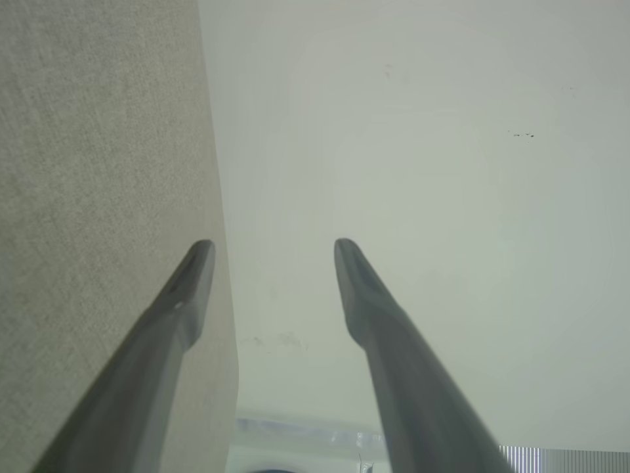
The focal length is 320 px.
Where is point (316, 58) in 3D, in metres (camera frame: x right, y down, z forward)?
(0.002, -0.293, 0.517)

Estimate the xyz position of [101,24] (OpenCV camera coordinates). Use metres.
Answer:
(-0.109, -0.109, 0.148)

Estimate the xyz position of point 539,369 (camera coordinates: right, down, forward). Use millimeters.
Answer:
(629, 373, 941)

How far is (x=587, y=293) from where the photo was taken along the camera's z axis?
2.560ft

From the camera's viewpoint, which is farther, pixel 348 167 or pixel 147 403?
pixel 348 167

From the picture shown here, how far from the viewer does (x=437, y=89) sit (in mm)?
544

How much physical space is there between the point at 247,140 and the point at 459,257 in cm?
52.1

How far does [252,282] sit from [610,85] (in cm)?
78.8

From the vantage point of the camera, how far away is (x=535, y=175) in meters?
0.63

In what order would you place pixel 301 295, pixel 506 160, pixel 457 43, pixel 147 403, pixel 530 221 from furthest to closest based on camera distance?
pixel 301 295
pixel 530 221
pixel 506 160
pixel 457 43
pixel 147 403

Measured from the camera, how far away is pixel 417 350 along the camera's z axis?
0.07 m

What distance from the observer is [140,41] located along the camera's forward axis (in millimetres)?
183

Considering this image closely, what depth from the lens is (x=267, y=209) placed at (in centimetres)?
68.2

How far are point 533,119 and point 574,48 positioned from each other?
0.379ft

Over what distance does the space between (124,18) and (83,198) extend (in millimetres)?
107

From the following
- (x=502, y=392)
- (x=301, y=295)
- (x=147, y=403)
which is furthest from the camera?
(x=502, y=392)

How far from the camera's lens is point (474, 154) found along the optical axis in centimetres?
60.7

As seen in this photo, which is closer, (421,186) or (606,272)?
(421,186)

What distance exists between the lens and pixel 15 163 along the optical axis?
4.41 inches

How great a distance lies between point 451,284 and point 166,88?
29.15 inches

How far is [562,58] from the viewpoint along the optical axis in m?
0.51

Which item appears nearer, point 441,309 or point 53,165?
point 53,165

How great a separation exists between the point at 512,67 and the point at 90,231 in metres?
0.63
